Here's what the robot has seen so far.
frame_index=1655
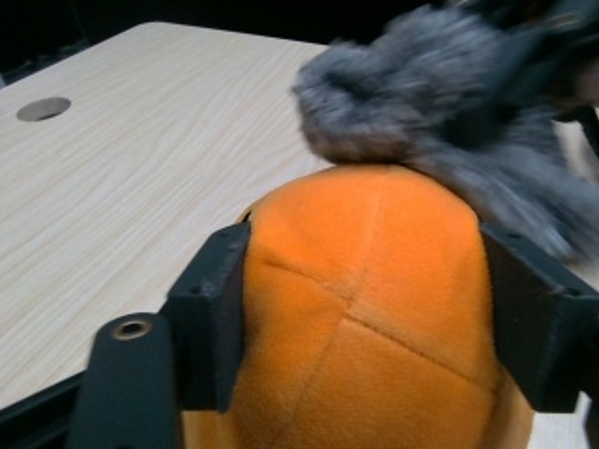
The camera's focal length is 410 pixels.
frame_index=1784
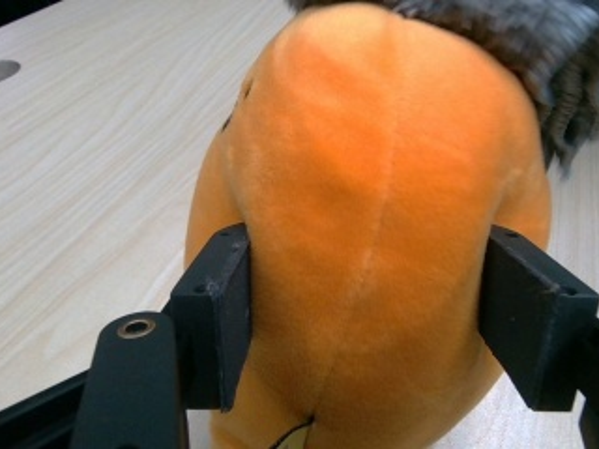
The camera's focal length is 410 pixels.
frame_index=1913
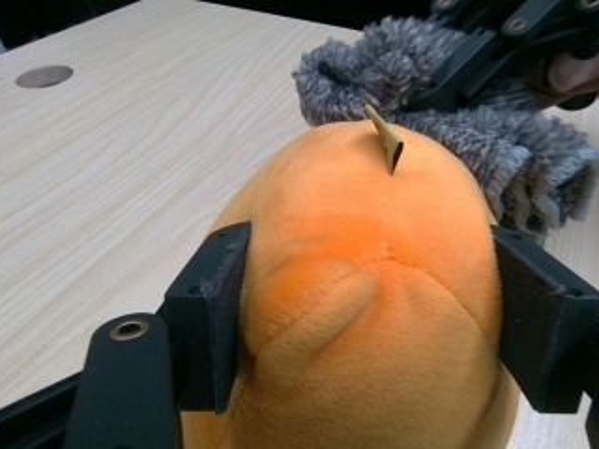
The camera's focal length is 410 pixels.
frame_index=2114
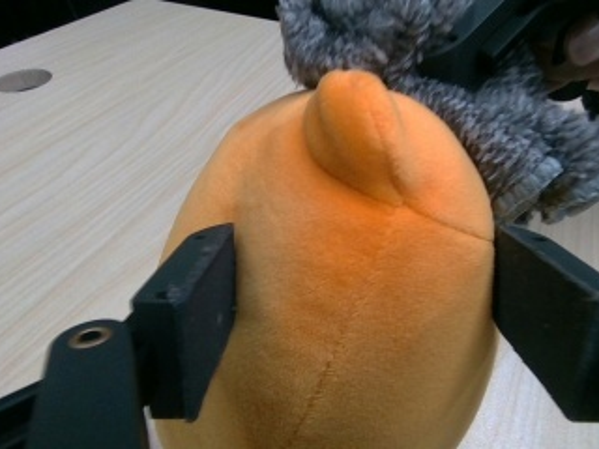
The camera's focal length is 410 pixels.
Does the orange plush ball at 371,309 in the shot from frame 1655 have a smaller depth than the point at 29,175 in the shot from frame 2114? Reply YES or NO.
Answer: YES.
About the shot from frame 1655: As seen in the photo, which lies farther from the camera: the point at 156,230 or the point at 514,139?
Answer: point at 156,230
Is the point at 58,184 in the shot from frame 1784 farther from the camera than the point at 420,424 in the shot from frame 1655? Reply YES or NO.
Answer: YES.
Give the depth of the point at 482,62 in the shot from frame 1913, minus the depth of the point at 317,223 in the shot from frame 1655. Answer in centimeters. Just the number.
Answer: 4.7
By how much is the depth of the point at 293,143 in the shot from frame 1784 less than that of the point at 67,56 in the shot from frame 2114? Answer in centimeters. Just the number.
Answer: 36.1
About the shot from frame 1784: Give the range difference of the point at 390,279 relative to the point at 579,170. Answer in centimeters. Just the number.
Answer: -16.9
